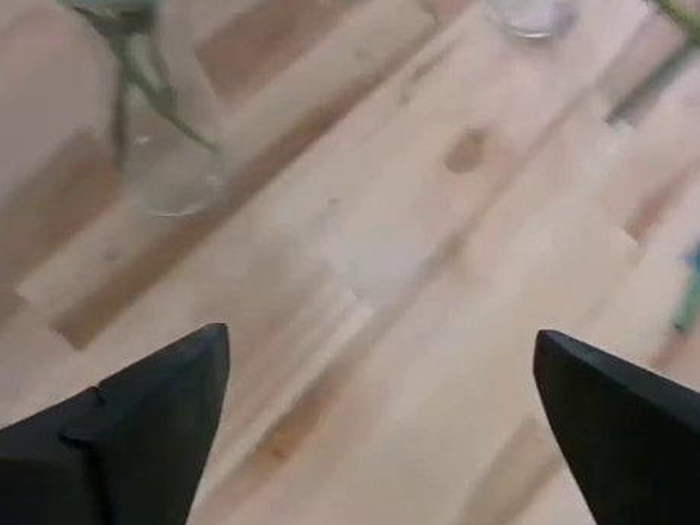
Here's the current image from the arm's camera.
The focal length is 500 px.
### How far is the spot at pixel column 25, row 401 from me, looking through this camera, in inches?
Around 8.5 in

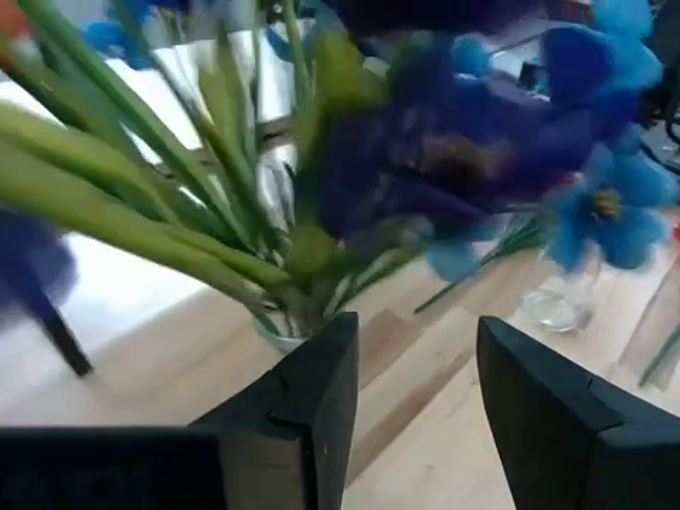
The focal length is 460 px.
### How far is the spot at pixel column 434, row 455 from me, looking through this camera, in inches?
Around 12.4 in

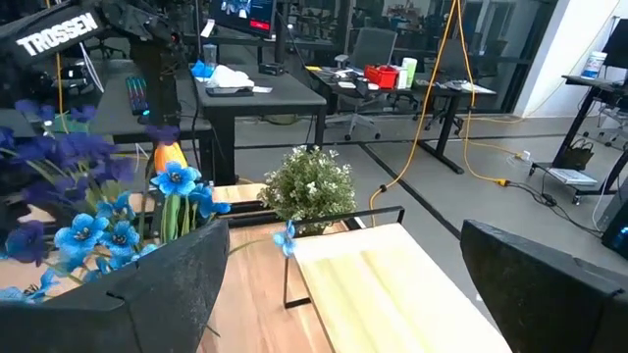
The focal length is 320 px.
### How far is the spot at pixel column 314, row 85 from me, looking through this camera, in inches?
Around 119.2 in

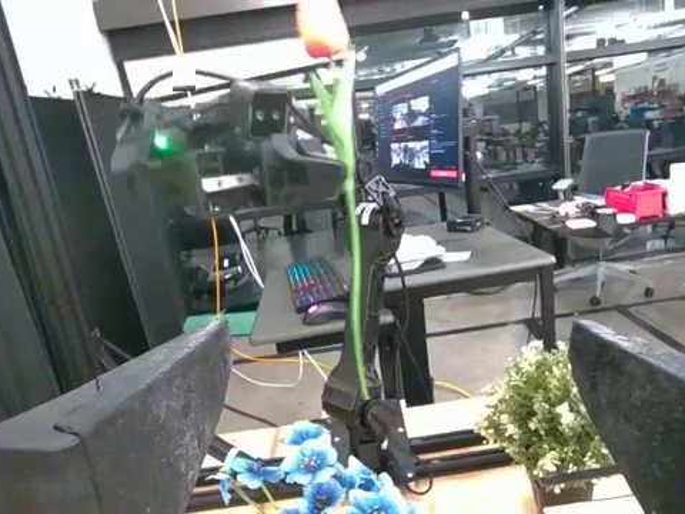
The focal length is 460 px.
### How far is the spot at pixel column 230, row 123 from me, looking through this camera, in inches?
Around 16.8 in

